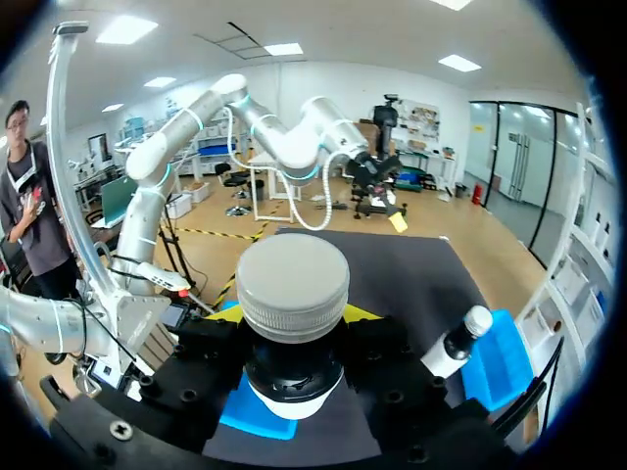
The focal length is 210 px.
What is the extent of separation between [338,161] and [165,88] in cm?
554.0

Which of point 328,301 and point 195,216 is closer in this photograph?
point 328,301

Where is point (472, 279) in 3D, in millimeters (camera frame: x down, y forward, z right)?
(165, 490, 557)

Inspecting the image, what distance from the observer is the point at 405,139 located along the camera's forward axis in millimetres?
3634

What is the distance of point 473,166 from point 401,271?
467.5cm

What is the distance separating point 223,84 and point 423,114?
4.390m

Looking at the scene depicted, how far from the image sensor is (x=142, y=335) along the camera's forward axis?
364 mm

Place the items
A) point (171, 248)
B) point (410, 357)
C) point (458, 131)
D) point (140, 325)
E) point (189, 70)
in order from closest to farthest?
point (410, 357), point (140, 325), point (171, 248), point (189, 70), point (458, 131)

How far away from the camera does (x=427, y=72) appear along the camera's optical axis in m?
2.685

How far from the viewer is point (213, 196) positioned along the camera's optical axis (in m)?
3.114

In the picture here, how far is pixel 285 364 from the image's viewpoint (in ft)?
0.259

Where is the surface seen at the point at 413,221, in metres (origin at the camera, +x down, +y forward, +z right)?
(-0.096, 2.439, 1.466)

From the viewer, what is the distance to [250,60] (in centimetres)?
289.7

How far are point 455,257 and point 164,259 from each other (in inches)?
87.71

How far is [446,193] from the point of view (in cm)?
338.4

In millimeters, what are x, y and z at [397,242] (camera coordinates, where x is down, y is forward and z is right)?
(48, 689, 342)

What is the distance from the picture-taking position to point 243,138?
3.856 m

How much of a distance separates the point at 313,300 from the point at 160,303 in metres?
0.579

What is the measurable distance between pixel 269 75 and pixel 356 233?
4.158 m

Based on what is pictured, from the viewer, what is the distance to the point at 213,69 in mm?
3010

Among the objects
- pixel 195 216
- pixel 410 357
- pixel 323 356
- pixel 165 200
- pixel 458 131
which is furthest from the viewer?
pixel 458 131

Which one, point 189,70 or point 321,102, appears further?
point 189,70

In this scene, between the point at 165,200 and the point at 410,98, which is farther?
the point at 410,98
